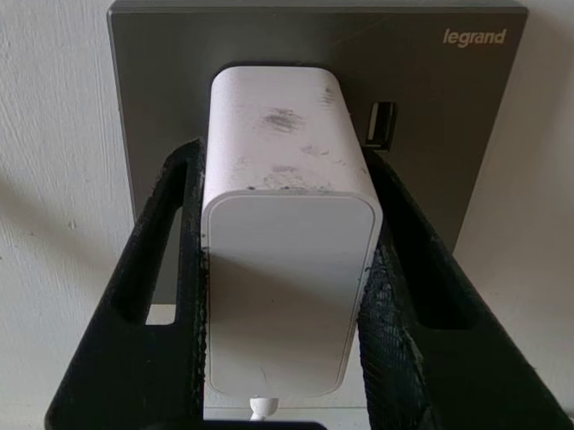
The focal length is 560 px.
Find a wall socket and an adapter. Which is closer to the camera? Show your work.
Wall socket: at (448, 107), depth ~ 12.7 cm
Adapter: at (289, 243), depth ~ 9.4 cm
Depths: 9.4 < 12.7
Closer: adapter
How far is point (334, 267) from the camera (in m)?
0.097
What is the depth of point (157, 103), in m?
0.129
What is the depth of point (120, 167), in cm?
15.0
